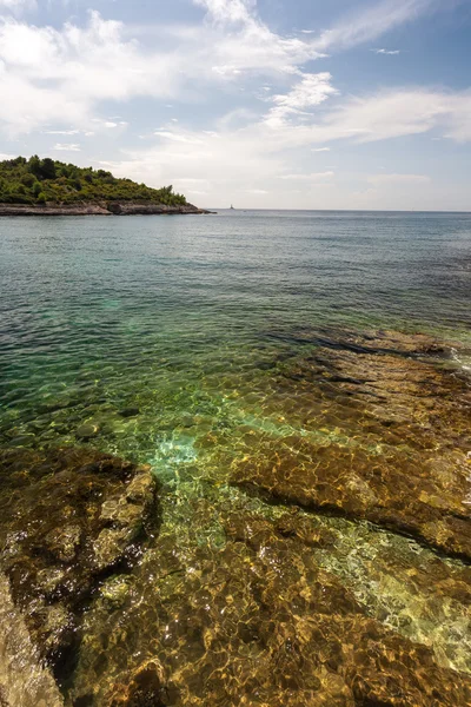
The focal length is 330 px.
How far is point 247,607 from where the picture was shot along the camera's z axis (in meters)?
7.20

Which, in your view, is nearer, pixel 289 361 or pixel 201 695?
pixel 201 695

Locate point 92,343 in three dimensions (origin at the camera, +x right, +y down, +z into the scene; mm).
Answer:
(-8756, -613, 20438)

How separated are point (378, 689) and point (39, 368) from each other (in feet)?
57.7

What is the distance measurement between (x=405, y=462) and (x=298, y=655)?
681 cm

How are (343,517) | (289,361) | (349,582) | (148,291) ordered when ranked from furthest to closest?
(148,291)
(289,361)
(343,517)
(349,582)

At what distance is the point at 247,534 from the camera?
8.83 m

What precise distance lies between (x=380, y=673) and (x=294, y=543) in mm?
2876

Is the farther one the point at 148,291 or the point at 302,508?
the point at 148,291

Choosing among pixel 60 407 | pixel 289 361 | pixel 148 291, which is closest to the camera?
pixel 60 407

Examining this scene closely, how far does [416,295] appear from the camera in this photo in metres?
33.9

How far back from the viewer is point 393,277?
4212 cm

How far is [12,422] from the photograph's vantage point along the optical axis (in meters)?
12.9

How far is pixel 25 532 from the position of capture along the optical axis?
866 centimetres

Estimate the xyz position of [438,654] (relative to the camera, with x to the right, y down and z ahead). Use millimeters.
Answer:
(3899, 5775, 6410)

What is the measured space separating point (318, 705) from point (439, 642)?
2744 mm

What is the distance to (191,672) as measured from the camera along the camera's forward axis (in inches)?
246

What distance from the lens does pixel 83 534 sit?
864 cm

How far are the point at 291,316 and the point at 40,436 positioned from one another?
19.3 m

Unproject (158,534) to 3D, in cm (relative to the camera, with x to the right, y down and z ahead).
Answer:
(-204, 478, 883)

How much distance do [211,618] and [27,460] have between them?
25.8ft

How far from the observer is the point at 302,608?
7.17m

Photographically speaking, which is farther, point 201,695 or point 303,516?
point 303,516
